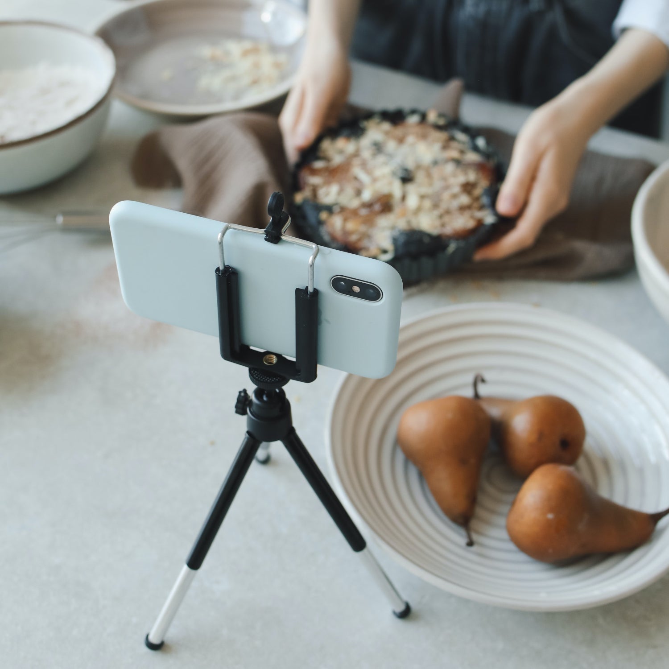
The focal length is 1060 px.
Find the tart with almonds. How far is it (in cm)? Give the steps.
Pixel: (399, 191)
Edge pixels: (295, 184), (496, 196)
Size in the image = √((496 − 295)² + (196 − 184)²) = 201 px
Physical size ≈ 15.6 cm
Distance from the camera = focal length × physical size ÷ size in the image = 1060 × 15.6 ÷ 201 = 82.3 cm
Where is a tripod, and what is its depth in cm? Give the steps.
Pixel: (268, 421)
Edge pixels: (158, 648), (275, 193)
Size in the image = √((275 − 158)² + (648 − 193)²) = 470 px
Physical size ≈ 24.4 cm
Distance from the camera = focal length × physical size ÷ size in the image = 1060 × 24.4 ÷ 470 = 55.0 cm
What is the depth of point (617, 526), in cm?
61.0
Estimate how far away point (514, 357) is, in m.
0.73
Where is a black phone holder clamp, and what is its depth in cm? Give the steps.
Pixel: (302, 310)
Edge pixels: (270, 198), (278, 384)
Size in the image = √((278 − 270)² + (384 − 198)²) = 186 px
Physical size ≈ 8.8 cm
Distance from the camera = focal length × physical size ÷ size in the image = 1060 × 8.8 ÷ 186 = 50.2 cm
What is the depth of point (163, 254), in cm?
49.6
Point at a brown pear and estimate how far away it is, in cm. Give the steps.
Pixel: (448, 452)
Edge pixels: (436, 399), (468, 545)
Size in the image = √((468 − 436)² + (545 − 399)²) = 149 px
Physical size ≈ 9.1 cm
Distance from the camera = focal length × physical size ÷ size in the image = 1060 × 9.1 ÷ 149 = 64.7 cm
